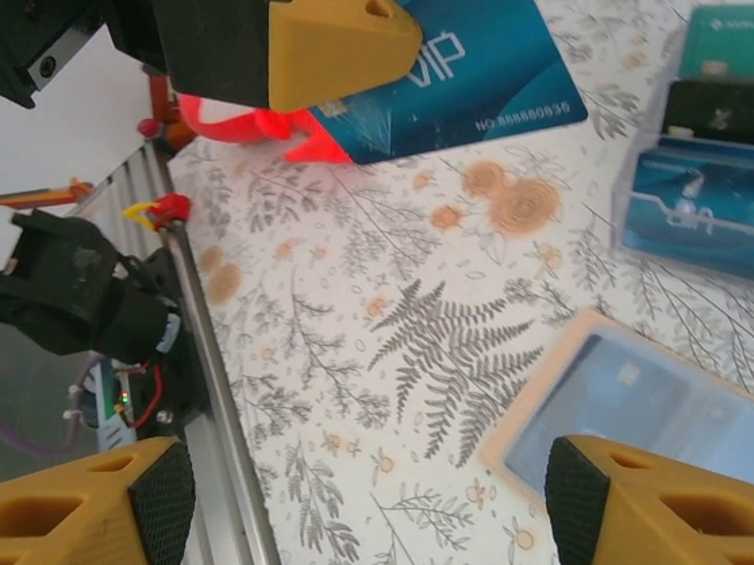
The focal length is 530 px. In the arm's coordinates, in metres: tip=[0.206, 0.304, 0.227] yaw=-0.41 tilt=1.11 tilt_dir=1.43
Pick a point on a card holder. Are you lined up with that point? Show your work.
Card holder: pixel (637, 412)
Spot straight below the gripper: (588, 555)
Gap right in the image ≈ 0.038 m
Gap up in the image ≈ 0.060 m
Image right, in the arm's axes = (cos(yaw), sin(yaw)) = (cos(-0.41), sin(-0.41)) = (0.917, -0.399)
Image up, in the arm's axes = (-sin(yaw), cos(yaw)) = (0.399, 0.917)
Move = gap right × image right + gap up × image up = 0.038 × (0.917, -0.399) + 0.060 × (0.399, 0.917) = (0.059, 0.040) m
Target = tip + move = (0.206, 0.304) + (0.059, 0.040) = (0.265, 0.344) m
Distance to move = √(0.059² + 0.040²) = 0.071 m
Lined up (within 0.02 m)? 0.071 ≥ 0.02, so no
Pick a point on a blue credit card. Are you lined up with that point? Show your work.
Blue credit card: pixel (474, 54)
Spot straight below the gripper: (588, 555)
Gap right in the image ≈ 0.031 m (measured parallel to the ground, though from here the point appears left of the landing spot)
Gap up in the image ≈ 0.094 m
Image right, in the arm's axes = (cos(yaw), sin(yaw)) = (cos(-0.41), sin(-0.41)) = (0.917, -0.399)
Image up, in the arm's axes = (-sin(yaw), cos(yaw)) = (0.399, 0.917)
Move = gap right × image right + gap up × image up = 0.031 × (0.917, -0.399) + 0.094 × (0.399, 0.917) = (0.066, 0.074) m
Target = tip + move = (0.206, 0.304) + (0.066, 0.074) = (0.272, 0.378) m
Distance to move = √(0.066² + 0.074²) = 0.099 m
Lined up (within 0.02 m)? 0.099 ≥ 0.02, so no
